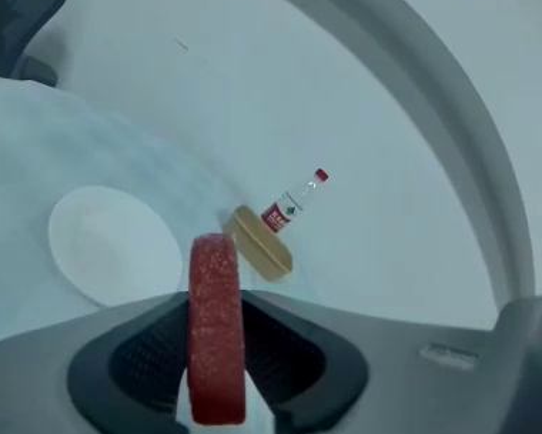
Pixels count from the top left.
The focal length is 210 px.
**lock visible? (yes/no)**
No.

